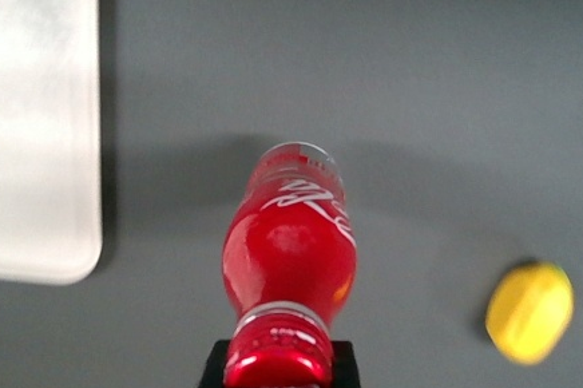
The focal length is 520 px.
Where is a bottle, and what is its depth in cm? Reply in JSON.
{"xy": [290, 249], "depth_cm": 16.9}
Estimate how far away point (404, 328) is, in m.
0.44
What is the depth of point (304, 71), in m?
0.36
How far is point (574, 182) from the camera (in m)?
0.40
